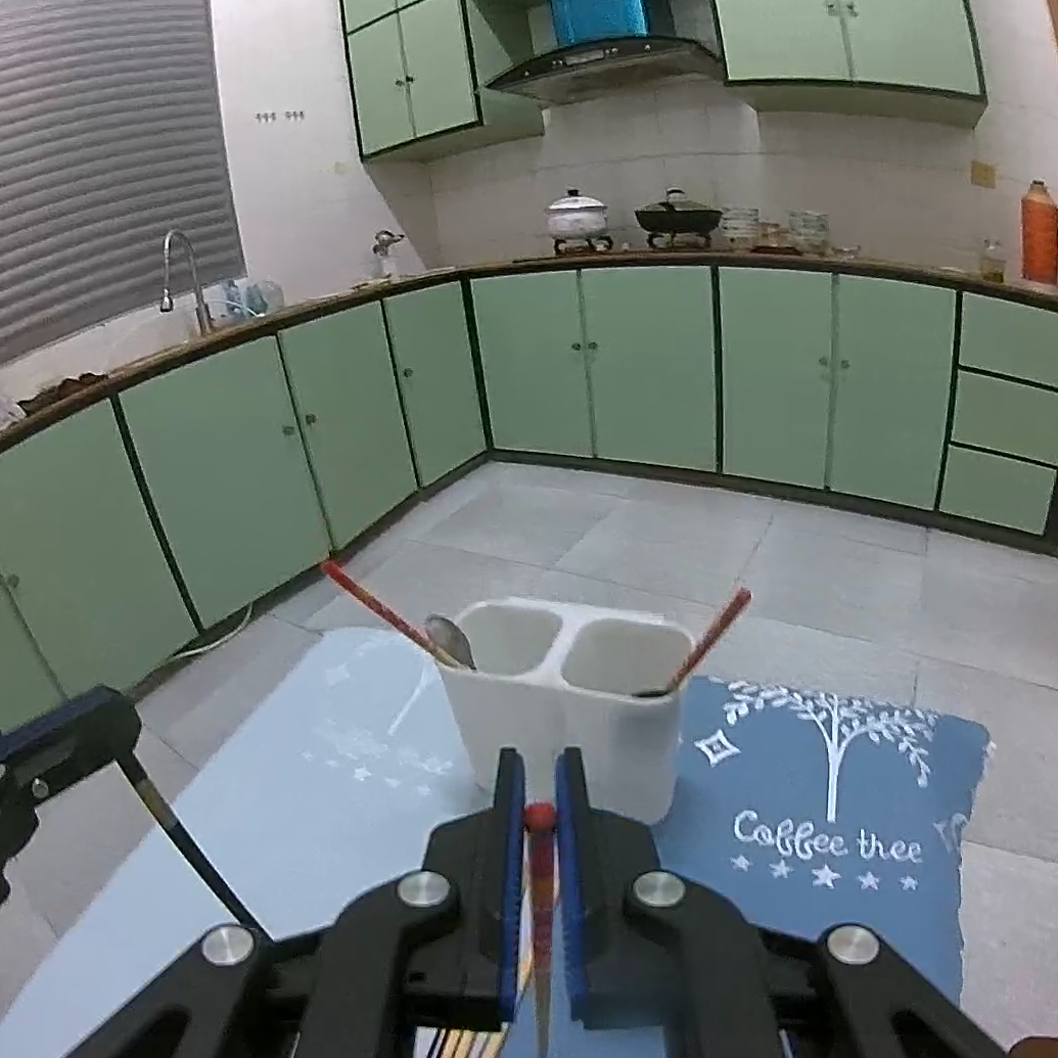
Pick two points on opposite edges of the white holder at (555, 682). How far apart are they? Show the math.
Physical size ~ 14.0 cm
Edge pixels: (446, 691), (679, 723)
Size in the image = sqrt((679 - 446)**2 + (723 - 691)**2) = 235 px
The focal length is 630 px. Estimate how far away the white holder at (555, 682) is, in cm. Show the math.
Depth = focal length * physical size / size in the image = 630 * 14.0 / 235 = 37.5 cm
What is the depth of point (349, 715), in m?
0.519
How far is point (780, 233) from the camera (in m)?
1.569
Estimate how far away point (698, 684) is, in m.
0.501
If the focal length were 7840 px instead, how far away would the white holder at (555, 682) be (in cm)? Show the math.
Depth = focal length * physical size / size in the image = 7840 * 14.0 / 235 = 467.1 cm
